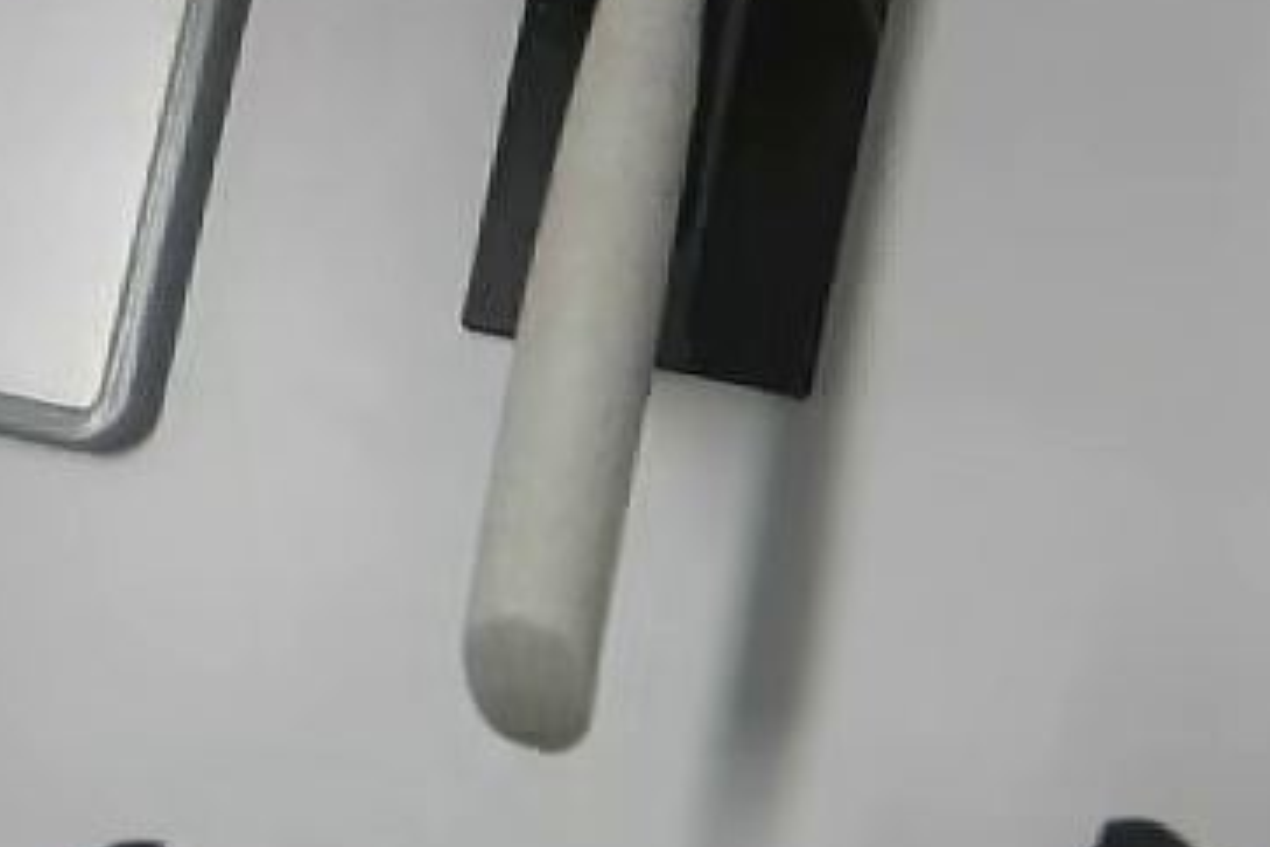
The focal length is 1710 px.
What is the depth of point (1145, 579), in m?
0.38
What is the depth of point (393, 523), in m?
0.38
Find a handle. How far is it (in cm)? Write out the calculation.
Location: (593, 309)
Edge pixels: (530, 277), (661, 300)
Size in the image = √((661 − 530)² + (300 − 277)²) = 133 px
Real size ≈ 1.8 cm
Distance from the camera = focal length × real size / size in the image = 1710 × 1.8 / 133 = 23.1 cm
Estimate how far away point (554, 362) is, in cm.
23.1
